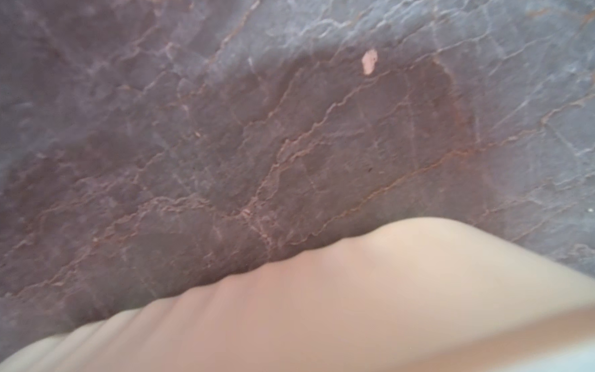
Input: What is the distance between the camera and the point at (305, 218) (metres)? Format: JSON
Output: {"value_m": 0.092}
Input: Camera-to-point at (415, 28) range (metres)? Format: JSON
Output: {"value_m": 0.077}
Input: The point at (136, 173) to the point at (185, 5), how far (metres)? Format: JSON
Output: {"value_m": 0.057}
